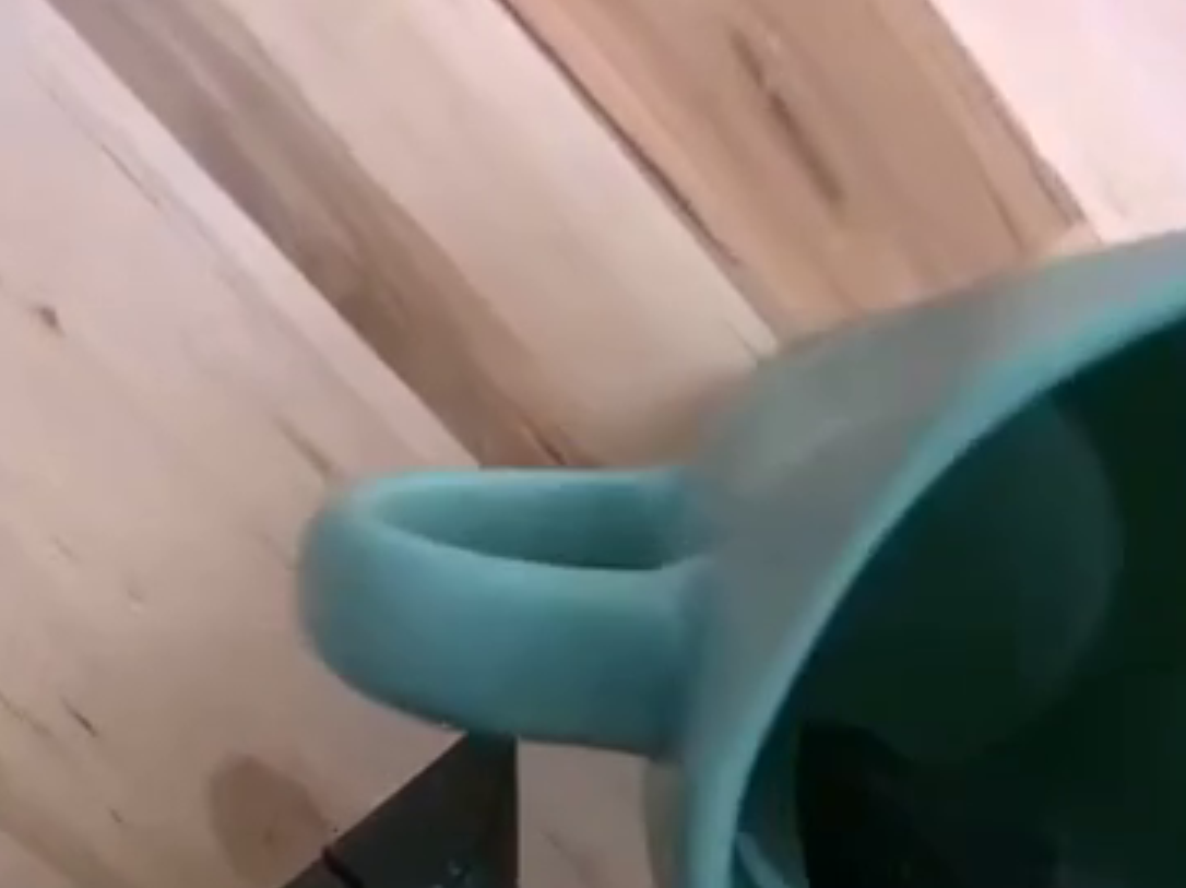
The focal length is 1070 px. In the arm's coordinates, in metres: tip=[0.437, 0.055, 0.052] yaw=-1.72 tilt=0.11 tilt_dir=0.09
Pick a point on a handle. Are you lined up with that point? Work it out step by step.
Handle: pixel (479, 601)
Where the gripper would land: (669, 765)
Error right in the image ≈ -0.017 m
Error up in the image ≈ 0.023 m
Image right, in the arm's axes = (cos(yaw), sin(yaw)) = (cos(-1.72), sin(-1.72)) = (-0.149, -0.989)
Image up, in the arm's axes = (-sin(yaw), cos(yaw)) = (0.989, -0.149)
Move = error right * image right + error up * image up = -0.017 * (-0.149, -0.989) + 0.023 * (0.989, -0.149) = (0.025, 0.013) m
Target = tip + move = (0.437, 0.055) + (0.025, 0.013) = (0.462, 0.068) m
Distance to move = sqrt(0.025^2 + 0.013^2) = 0.028 m
Lined up (within 0.02 m)? 0.028 >= 0.02, so no
